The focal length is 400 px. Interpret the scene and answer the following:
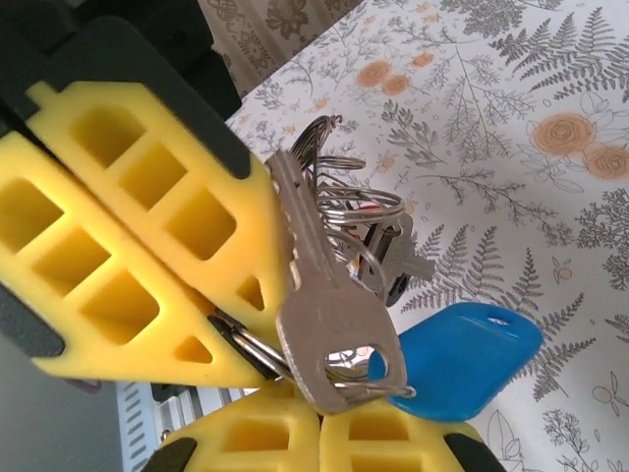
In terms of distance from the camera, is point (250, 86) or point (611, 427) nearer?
point (611, 427)

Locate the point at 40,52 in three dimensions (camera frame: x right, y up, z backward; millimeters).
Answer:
(-49, 33, -71)

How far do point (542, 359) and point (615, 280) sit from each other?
0.065 meters

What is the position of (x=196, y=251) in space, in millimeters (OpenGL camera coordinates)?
(-22, -3, -75)

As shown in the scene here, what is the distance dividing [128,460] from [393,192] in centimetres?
32.7

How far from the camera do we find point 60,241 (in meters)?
0.067

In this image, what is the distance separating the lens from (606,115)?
0.293 m

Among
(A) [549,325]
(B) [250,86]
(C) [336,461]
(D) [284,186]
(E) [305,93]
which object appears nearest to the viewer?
(C) [336,461]

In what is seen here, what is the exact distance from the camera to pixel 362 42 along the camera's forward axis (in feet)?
1.597

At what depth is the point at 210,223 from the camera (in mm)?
75

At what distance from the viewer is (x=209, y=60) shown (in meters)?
0.120

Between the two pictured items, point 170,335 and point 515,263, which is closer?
point 170,335

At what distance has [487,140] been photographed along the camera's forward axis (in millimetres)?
330

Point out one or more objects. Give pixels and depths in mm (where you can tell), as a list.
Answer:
- thin silvery wire keyring (366, 207)
- flat silver metal key (323, 318): 71 mm

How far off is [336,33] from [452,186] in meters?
0.316

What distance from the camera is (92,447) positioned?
1.196 feet

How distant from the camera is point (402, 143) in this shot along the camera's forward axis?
372mm

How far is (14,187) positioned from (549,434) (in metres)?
0.262
